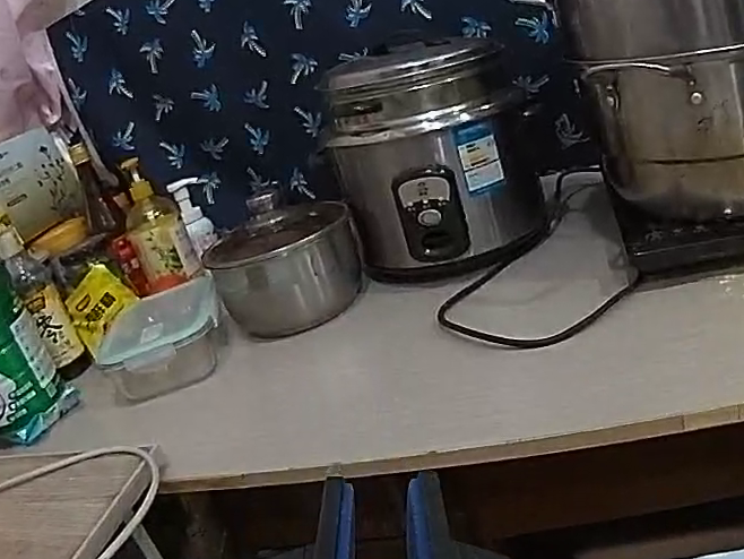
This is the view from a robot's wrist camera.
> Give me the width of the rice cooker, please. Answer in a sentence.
Measured across, the rice cooker comes to 22.7 cm.
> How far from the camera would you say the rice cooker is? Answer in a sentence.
From where the picture was taken, the rice cooker is about 74.6 cm away.
